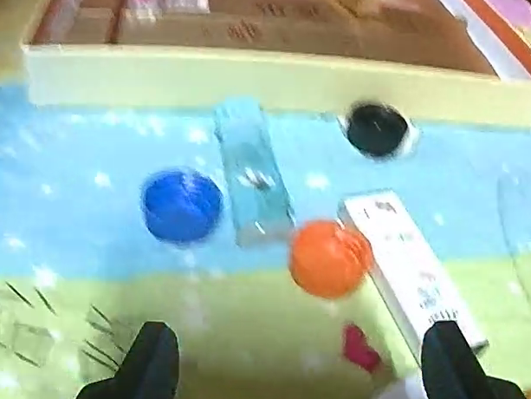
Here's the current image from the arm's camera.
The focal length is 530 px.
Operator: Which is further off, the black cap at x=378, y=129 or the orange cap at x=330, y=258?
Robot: The black cap
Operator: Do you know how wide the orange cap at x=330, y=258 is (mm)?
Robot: About 29 mm
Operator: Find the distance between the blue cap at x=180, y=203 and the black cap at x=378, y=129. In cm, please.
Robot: About 10.5 cm
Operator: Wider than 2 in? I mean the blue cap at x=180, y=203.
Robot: No
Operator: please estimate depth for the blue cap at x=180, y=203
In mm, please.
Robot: About 194 mm
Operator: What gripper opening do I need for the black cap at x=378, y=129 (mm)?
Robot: About 29 mm
